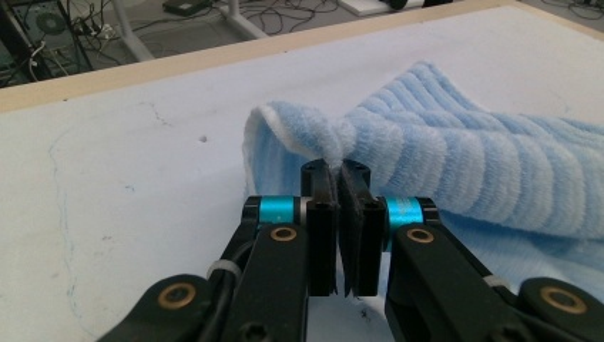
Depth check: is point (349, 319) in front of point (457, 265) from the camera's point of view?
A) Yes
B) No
B) No
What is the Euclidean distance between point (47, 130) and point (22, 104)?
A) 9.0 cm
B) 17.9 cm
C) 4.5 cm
C) 4.5 cm
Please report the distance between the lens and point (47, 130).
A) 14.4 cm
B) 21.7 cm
B) 21.7 cm
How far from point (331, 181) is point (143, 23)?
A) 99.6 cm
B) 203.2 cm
B) 203.2 cm
